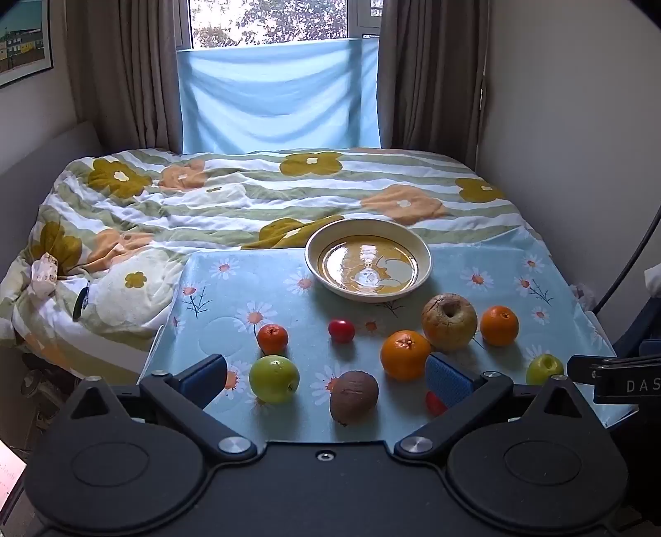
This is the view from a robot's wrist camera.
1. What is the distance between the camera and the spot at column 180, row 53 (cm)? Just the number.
115.8
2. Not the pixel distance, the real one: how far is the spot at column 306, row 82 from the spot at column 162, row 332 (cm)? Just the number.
154.7
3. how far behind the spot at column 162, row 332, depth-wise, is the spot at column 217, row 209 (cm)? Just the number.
65.1
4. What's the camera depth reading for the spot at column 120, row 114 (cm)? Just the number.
118.5
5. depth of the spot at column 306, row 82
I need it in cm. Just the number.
138.8
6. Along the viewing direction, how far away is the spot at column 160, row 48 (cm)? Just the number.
102.7
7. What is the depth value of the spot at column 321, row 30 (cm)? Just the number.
121.3
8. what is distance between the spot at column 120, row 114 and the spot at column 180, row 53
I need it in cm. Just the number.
46.0
